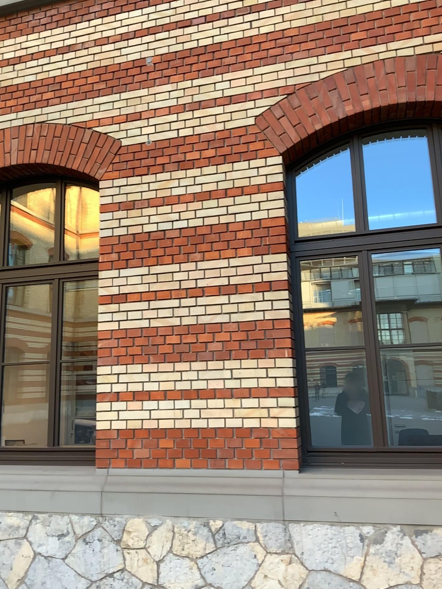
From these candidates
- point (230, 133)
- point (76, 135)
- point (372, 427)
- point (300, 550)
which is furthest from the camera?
point (76, 135)

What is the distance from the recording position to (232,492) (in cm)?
356

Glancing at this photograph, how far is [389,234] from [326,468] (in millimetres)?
1788

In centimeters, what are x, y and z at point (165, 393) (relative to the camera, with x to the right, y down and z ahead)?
(-42, 75, 390)

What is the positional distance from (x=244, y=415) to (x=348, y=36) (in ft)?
9.90

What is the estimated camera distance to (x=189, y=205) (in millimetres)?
4091

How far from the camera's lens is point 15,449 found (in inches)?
175

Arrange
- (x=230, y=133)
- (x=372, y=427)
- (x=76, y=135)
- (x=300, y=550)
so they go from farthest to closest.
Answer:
(x=76, y=135) > (x=230, y=133) > (x=372, y=427) > (x=300, y=550)

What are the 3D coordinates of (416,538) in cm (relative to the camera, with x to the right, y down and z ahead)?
(121, 152, 321)

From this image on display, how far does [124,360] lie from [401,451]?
2156 mm

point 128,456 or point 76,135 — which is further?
point 76,135

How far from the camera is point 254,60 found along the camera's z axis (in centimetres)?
416

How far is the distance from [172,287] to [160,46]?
2150mm

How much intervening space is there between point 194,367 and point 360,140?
2221 millimetres

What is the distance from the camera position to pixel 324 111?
3928mm

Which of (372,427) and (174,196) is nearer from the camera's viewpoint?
(372,427)

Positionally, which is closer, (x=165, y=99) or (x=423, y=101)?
(x=423, y=101)

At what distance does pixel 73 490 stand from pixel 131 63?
3.60m

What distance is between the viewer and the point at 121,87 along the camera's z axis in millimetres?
4523

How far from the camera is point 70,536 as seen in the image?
3.79 meters

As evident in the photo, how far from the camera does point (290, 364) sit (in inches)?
146

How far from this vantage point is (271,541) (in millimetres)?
3435

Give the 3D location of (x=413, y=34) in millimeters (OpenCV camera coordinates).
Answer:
(1452, -1960, 3859)
